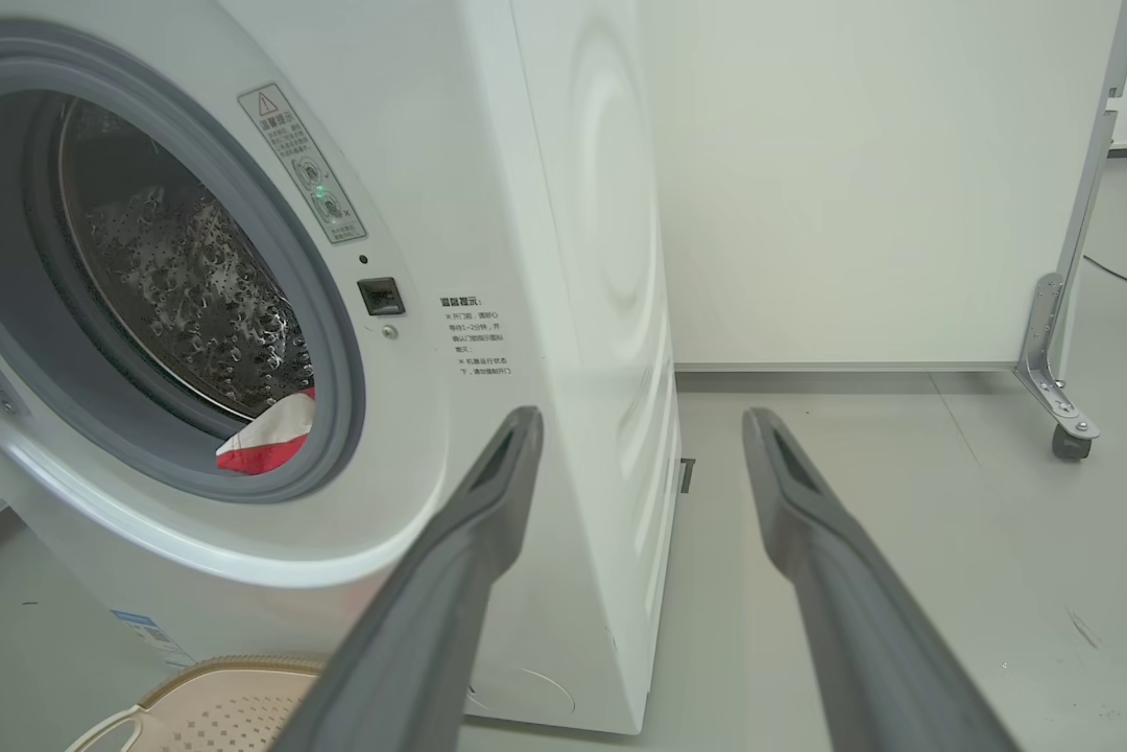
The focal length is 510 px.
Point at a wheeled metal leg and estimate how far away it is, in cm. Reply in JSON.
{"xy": [1074, 435], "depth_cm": 71.8}
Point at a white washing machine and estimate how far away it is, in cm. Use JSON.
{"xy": [300, 194], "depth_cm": 26.6}
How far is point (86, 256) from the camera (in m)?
0.421
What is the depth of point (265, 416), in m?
0.416
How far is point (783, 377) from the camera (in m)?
1.058
